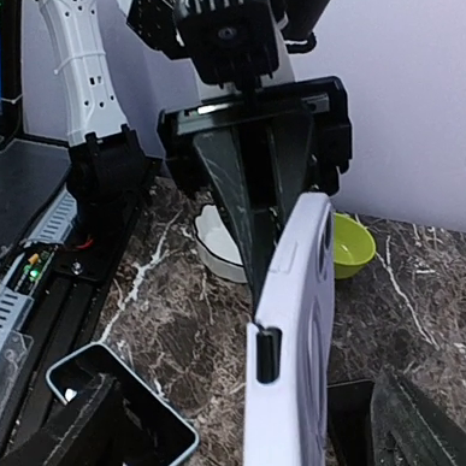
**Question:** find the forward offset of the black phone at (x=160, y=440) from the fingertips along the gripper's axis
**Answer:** 12.5 cm

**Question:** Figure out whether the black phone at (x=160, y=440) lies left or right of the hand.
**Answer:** left

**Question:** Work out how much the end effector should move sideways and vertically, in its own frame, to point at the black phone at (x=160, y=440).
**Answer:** left by 7.8 cm, down by 25.3 cm

